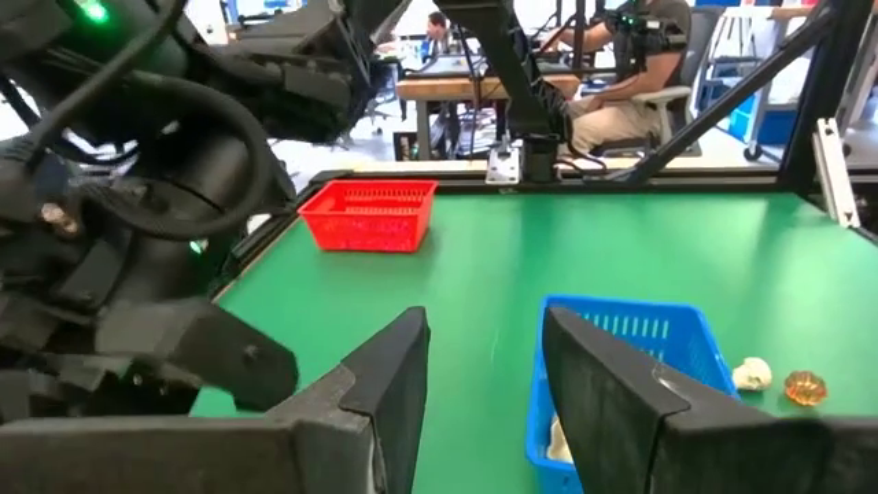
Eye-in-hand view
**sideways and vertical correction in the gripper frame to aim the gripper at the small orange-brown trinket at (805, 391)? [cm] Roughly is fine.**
Right 25 cm and down 15 cm.

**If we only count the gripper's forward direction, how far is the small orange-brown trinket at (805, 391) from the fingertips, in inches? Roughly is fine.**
6 in.

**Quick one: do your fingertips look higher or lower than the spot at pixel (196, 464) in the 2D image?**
Higher.

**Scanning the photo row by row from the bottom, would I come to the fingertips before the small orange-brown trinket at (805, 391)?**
No.

